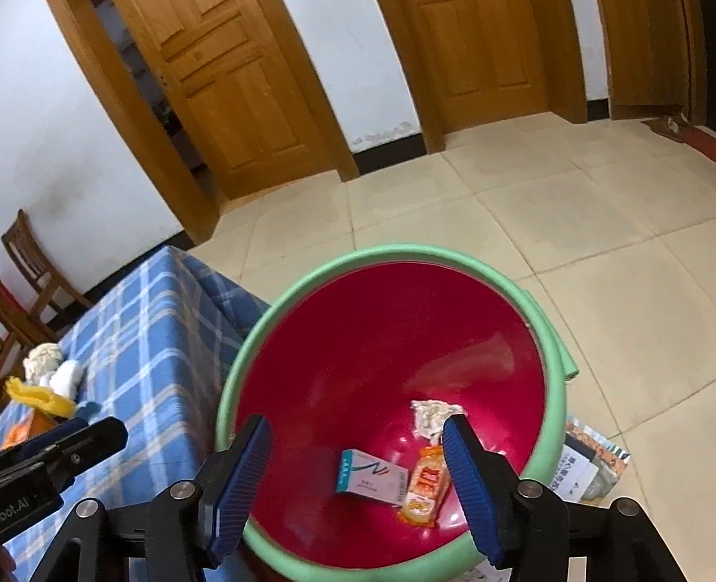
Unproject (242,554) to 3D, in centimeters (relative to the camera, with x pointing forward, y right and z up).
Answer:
(15.3, -6.9, -15.1)

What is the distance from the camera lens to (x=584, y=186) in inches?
43.30

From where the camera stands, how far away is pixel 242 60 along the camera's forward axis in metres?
1.44

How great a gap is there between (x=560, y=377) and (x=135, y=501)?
266mm

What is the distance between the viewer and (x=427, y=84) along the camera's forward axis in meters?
1.41

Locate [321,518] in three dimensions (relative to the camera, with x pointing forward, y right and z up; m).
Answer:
(0.275, -0.035, -0.211)

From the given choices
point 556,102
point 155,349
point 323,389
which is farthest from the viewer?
point 556,102

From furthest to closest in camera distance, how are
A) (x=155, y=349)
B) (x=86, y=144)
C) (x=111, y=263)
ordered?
1. (x=111, y=263)
2. (x=86, y=144)
3. (x=155, y=349)

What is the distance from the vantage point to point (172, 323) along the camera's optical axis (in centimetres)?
29.4

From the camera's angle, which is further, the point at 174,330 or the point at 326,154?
the point at 326,154

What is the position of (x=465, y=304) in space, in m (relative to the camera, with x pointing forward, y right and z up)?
(0.266, 0.084, -0.009)

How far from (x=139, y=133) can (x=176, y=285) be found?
1.56 m

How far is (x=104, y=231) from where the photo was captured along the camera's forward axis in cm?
165.7

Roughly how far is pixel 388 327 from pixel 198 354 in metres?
0.18

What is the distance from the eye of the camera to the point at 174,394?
0.709 ft

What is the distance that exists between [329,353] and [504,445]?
0.731ft

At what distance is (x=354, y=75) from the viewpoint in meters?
1.35

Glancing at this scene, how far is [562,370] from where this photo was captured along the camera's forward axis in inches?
6.27

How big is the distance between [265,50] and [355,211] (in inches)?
38.41

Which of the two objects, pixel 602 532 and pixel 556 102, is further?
pixel 556 102

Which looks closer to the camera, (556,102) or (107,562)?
(107,562)

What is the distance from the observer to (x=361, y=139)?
61.82 inches

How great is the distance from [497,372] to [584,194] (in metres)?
1.13
